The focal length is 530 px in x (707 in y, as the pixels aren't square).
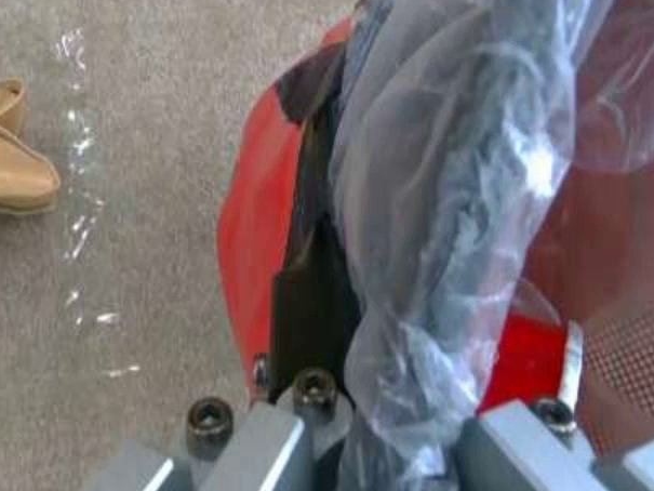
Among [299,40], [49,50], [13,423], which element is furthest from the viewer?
[299,40]

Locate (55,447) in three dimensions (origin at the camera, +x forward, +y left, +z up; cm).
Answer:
(33.6, 18.0, -10.0)

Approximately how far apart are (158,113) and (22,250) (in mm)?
130

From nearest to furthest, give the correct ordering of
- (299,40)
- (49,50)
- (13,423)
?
(13,423)
(49,50)
(299,40)

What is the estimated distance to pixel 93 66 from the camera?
0.398 metres

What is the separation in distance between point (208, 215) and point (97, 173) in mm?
86

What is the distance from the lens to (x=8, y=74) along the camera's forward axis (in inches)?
14.45

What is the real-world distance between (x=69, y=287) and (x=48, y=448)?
83 mm

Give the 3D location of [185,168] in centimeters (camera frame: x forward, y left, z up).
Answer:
(41.8, 11.4, 4.6)

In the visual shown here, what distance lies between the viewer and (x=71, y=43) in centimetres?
39.3

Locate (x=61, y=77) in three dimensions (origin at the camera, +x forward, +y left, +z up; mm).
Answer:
(385, 200, 95)

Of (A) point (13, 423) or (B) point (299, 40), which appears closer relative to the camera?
(A) point (13, 423)

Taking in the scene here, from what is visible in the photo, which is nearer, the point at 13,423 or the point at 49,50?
the point at 13,423

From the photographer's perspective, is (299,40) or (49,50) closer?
(49,50)

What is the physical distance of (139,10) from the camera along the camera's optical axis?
426 mm

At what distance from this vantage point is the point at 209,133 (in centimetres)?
43.4

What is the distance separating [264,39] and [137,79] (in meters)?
0.121

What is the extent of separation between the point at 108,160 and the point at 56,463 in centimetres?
16.6

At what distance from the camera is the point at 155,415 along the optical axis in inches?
14.55

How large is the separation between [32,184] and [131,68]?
0.131 m

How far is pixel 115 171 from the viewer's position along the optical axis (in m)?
0.391

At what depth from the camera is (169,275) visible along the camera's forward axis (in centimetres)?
39.4

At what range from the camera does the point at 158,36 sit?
42.9 centimetres
